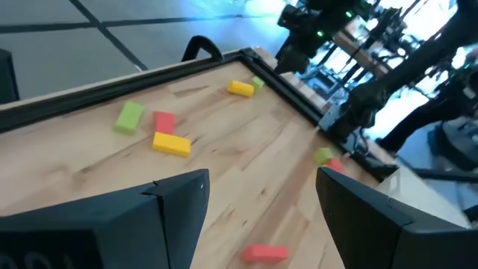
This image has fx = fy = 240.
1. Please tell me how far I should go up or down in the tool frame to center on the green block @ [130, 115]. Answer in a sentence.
The gripper should go 4.7 cm down.
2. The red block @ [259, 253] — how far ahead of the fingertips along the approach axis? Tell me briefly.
About 16.3 cm.
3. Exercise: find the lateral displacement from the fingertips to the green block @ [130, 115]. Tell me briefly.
Maybe 19.4 cm to the left.
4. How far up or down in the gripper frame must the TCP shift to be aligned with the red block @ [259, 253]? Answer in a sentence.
The red block @ [259, 253] is 21.1 cm down.
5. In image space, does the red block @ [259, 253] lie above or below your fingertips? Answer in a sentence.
In the photo, the red block @ [259, 253] is below the fingertips.
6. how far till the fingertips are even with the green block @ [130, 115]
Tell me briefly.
28.8 cm.
